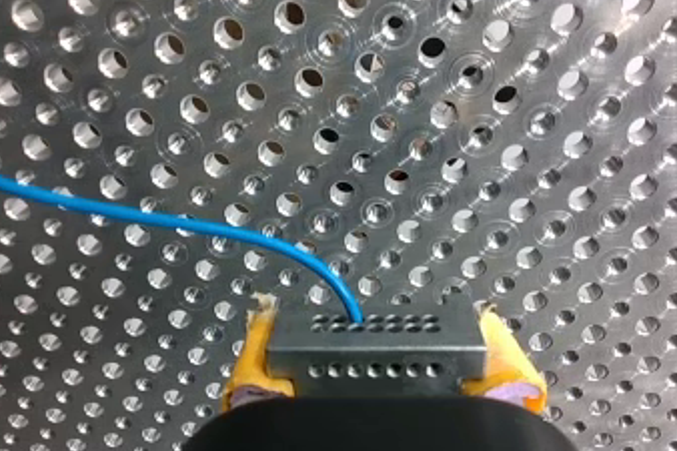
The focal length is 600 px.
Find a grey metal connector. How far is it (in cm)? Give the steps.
Position in the image: (379, 333)
Opposite edges: (269, 347), (483, 343)
Apparent size = √((483 − 269)² + (347 − 343)²) = 214 px
Actual size ≈ 4.0 cm
Distance from the camera = focal length × actual size / apparent size = 600 × 4.0 / 214 = 11.2 cm
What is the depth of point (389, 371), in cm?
11.5
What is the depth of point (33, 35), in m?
0.192
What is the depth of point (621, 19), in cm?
17.9
